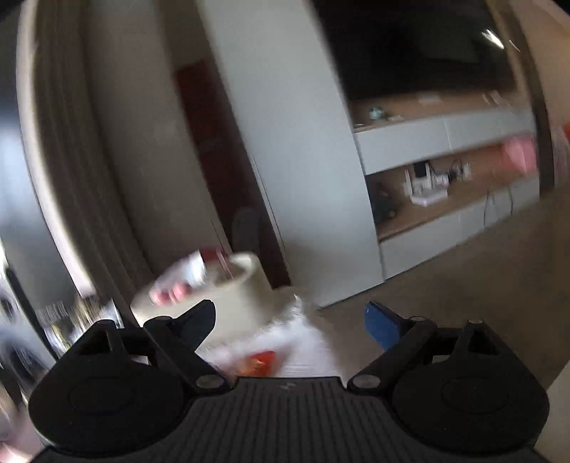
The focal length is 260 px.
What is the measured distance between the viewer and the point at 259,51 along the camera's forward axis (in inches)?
34.47

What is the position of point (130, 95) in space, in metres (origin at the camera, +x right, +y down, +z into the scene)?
(-0.579, -0.532, 0.746)

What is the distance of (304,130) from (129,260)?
80.0cm

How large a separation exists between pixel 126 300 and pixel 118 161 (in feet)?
1.610

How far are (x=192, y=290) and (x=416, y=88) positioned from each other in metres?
1.426

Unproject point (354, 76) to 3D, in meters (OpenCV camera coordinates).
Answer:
(0.316, -0.778, 1.063)

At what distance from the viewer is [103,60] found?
0.666 m

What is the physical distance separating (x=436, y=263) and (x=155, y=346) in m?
1.454

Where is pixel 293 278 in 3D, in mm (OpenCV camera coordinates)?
(26, 172, 1179)

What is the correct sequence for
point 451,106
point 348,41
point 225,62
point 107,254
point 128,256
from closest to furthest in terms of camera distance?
point 107,254, point 128,256, point 225,62, point 348,41, point 451,106

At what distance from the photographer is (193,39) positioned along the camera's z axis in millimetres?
956

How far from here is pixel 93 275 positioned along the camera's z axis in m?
0.519

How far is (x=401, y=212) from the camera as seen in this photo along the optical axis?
1362 mm

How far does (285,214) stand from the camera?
1.088 meters

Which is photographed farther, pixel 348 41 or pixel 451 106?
pixel 451 106

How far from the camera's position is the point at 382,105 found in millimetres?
1139

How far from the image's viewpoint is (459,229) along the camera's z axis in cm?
125.6

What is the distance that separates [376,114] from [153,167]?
39.57 inches

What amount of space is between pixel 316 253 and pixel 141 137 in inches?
33.59

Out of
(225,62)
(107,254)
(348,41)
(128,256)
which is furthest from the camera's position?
(348,41)

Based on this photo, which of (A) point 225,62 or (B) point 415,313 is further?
(B) point 415,313

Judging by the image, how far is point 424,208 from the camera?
4.364 ft

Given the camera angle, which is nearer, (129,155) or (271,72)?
(129,155)
